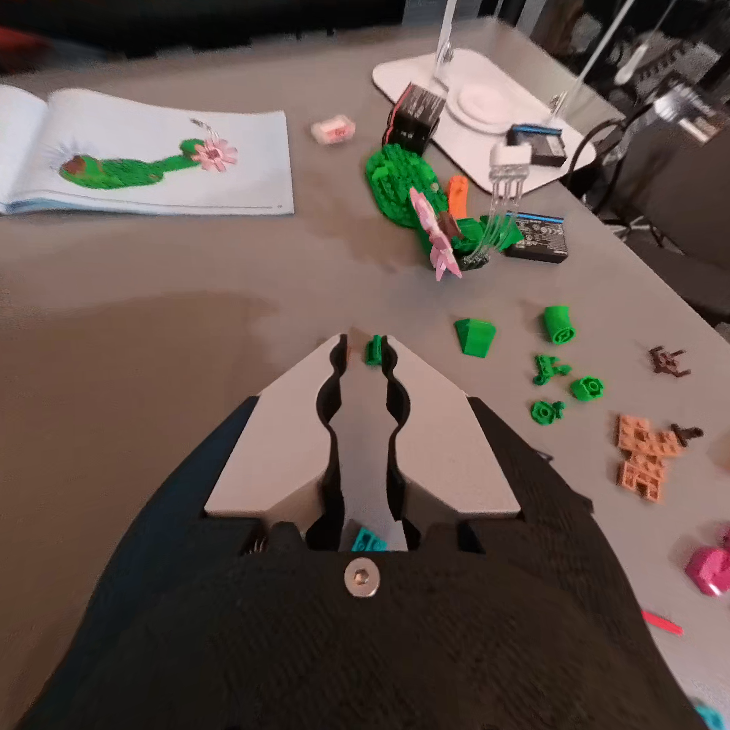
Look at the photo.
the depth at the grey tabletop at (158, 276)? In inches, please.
roughly 8.3 in

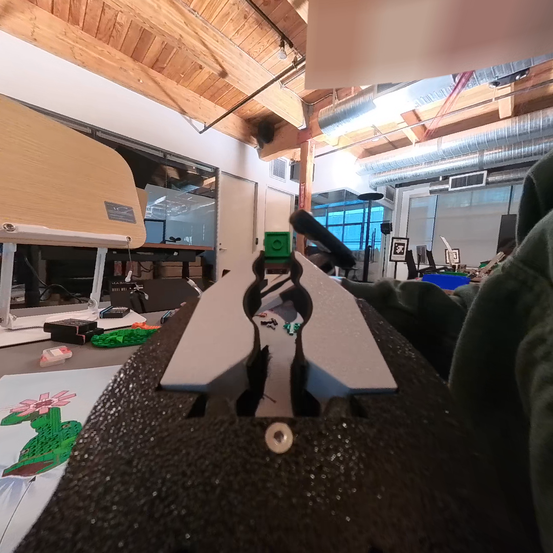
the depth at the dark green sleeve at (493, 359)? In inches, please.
roughly 7.1 in

